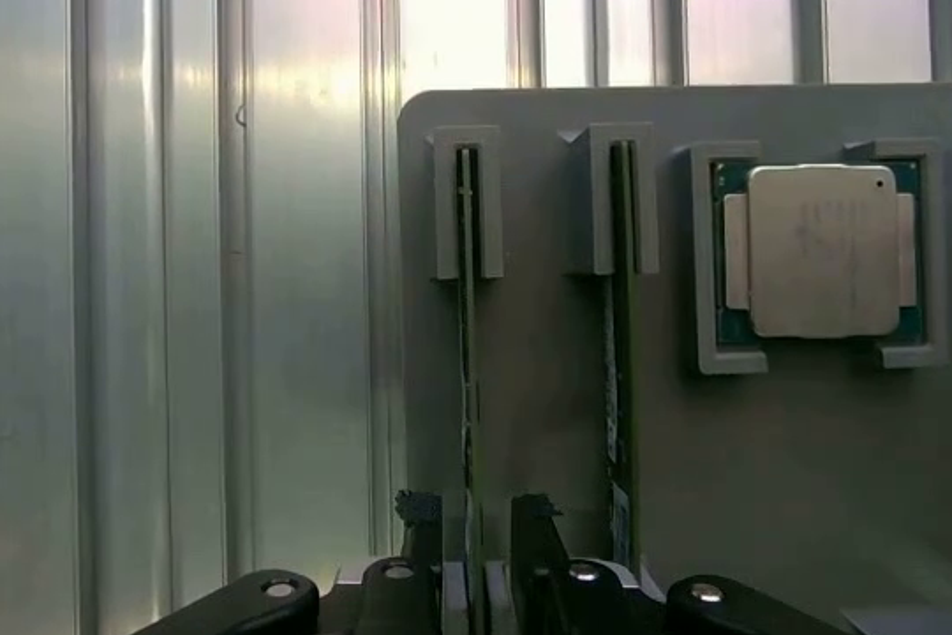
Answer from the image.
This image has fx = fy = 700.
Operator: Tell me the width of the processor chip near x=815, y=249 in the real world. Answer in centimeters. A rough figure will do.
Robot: I'd estimate 5 cm.
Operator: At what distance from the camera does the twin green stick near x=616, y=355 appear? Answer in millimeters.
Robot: Approximately 170 mm.
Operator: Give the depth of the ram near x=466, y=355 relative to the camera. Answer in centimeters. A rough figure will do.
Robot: The depth is 17 cm.
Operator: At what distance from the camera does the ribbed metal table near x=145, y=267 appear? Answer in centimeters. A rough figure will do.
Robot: Roughly 19 cm.
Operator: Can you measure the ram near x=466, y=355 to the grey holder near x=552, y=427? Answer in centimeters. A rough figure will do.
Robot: Around 3 cm, point to point.
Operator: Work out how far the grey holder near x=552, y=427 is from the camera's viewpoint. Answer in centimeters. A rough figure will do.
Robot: Looks like 18 cm.
